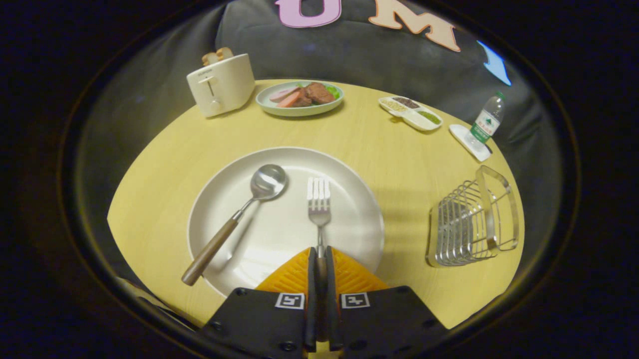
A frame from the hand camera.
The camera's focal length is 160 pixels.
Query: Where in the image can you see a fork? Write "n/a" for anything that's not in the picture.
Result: column 319, row 207
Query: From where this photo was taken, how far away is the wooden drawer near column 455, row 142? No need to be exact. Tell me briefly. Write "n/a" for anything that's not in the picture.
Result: n/a
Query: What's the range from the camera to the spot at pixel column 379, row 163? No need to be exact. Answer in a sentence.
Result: The distance between the lens and the spot at pixel column 379, row 163 is 24 centimetres.
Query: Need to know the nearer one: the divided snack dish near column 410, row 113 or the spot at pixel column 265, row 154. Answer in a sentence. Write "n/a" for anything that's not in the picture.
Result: In the depth comparison of the divided snack dish near column 410, row 113 and the spot at pixel column 265, row 154, the closer one is the spot at pixel column 265, row 154.
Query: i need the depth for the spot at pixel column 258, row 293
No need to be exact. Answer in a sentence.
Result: The distance between the lens and the spot at pixel column 258, row 293 is 6 centimetres.
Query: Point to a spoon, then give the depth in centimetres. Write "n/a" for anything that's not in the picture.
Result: column 269, row 181, 20 centimetres
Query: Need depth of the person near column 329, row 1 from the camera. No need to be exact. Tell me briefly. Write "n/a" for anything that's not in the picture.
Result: n/a
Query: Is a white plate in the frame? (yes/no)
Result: yes
